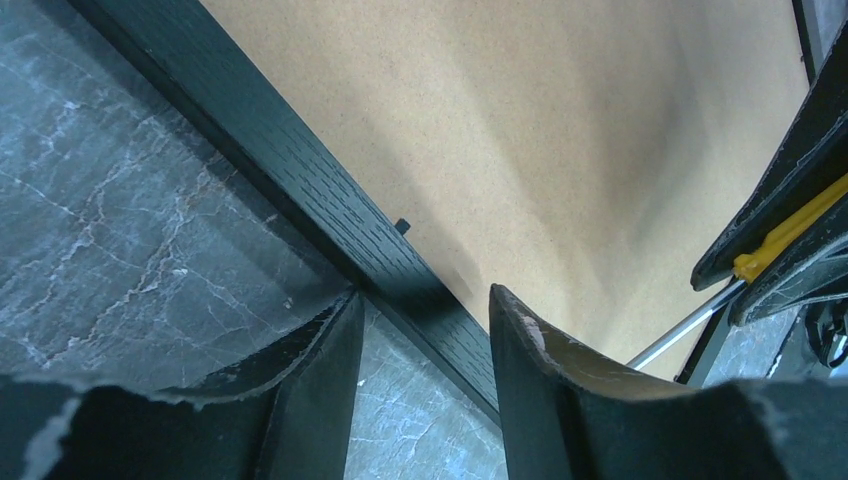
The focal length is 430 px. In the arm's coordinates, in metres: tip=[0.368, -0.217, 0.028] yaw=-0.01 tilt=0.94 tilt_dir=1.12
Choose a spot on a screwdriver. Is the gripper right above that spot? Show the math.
Screwdriver: at (752, 262)
Where the gripper would land: (425, 295)
Gap right in the image ≈ 0.125 m
Gap up in the image ≈ 0.007 m
Image right, in the arm's axes = (cos(yaw), sin(yaw)) = (cos(-0.01), sin(-0.01)) = (1.000, -0.010)
Image up, in the arm's axes = (-sin(yaw), cos(yaw)) = (0.010, 1.000)
Move = gap right × image right + gap up × image up = 0.125 × (1.000, -0.010) + 0.007 × (0.010, 1.000) = (0.125, 0.006) m
Target = tip + move = (0.368, -0.217) + (0.125, 0.006) = (0.493, -0.211) m
Length of the move = √(0.125² + 0.006²) = 0.125 m
Lined up (within 0.02 m)? 0.125 ≥ 0.02, so no
